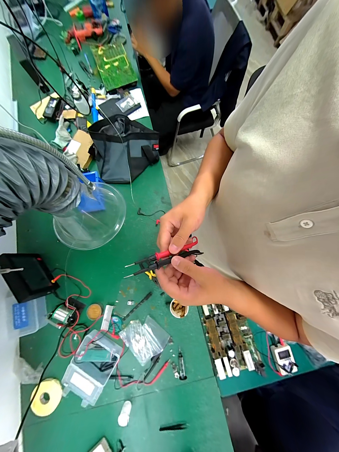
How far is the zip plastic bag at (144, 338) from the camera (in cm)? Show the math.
Edge pixels: (131, 320), (157, 355)
Physical size across the line of sight ≈ 18.6 cm
Size in the image = √((157 − 131)² + (355 − 320)²) = 44 px
Focal length ≈ 140 px
Depth = focal length × physical size / size in the image = 140 × 18.6 / 44 = 59.2 cm
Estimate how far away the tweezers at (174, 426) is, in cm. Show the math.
Edge pixels: (159, 428), (187, 425)
Physical size across the line of sight ≈ 11.0 cm
Size in the image = √((187 − 159)² + (428 − 425)²) = 28 px
Depth = focal length × physical size / size in the image = 140 × 11.0 / 28 = 55.0 cm
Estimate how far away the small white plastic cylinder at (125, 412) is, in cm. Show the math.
Edge pixels: (129, 400), (121, 426)
Physical size across the line of sight ≈ 10.7 cm
Size in the image = √((129 − 121)² + (426 − 400)²) = 27 px
Depth = focal length × physical size / size in the image = 140 × 10.7 / 27 = 55.5 cm
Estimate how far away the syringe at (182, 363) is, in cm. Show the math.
Edge pixels: (180, 349), (182, 380)
Physical size across the line of sight ≈ 13.0 cm
Size in the image = √((182 − 180)² + (380 − 349)²) = 31 px
Depth = focal length × physical size / size in the image = 140 × 13.0 / 31 = 58.7 cm
